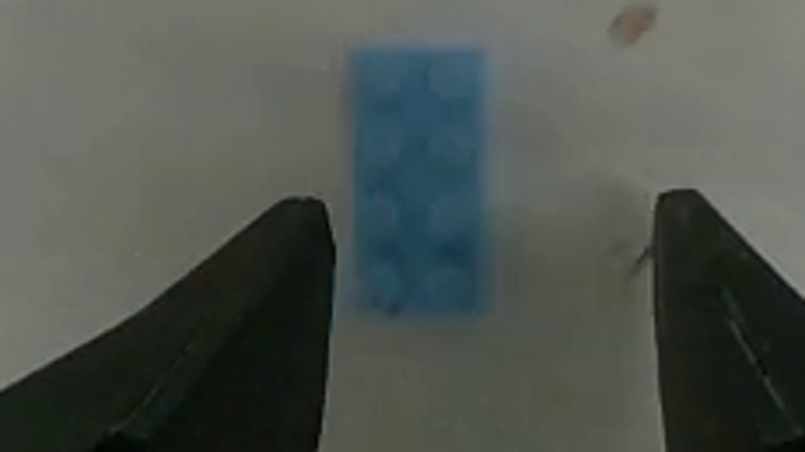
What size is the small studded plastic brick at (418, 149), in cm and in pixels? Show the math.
Physical size ≈ 3.1 cm
Edge pixels: (417, 50), (422, 312)
Apparent size = √((422 − 417)² + (312 − 50)²) = 262 px
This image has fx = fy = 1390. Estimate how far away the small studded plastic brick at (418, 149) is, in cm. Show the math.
Distance from the camera = focal length × physical size / apparent size = 1390 × 3.1 / 262 = 16.4 cm
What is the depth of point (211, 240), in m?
0.168
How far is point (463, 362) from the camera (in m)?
0.165
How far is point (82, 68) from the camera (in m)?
0.170
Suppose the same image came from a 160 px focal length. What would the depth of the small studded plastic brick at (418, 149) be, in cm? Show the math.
Distance from the camera = focal length × physical size / apparent size = 160 × 3.1 / 262 = 1.9 cm
